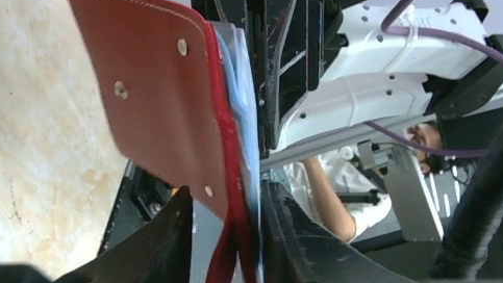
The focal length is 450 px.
Is the red cover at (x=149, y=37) still farther away than 20mm along the line the tool tip is pointing? Reply YES or NO.
YES
how far left-right is the red cover relative to the hand
Report lengths in mm.
left by 26mm
